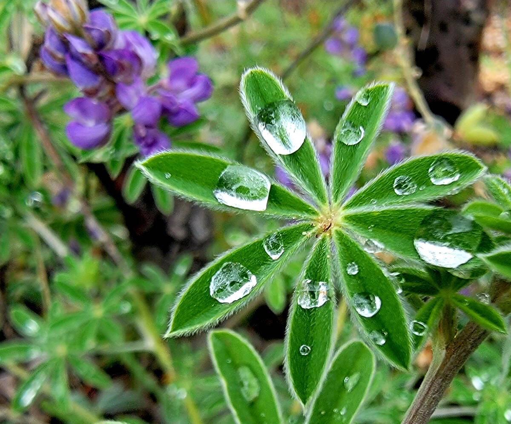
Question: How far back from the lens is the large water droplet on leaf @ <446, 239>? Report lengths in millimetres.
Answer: Looks like 108 mm.

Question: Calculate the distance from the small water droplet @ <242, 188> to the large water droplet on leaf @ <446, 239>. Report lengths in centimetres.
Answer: That's roughly 3.2 cm.

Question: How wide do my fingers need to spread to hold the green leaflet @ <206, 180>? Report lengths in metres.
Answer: That'd be about 0.008 m.

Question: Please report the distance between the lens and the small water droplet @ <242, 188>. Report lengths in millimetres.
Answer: The depth is 120 mm.

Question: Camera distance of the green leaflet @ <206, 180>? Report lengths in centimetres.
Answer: 12.1 cm from the camera.

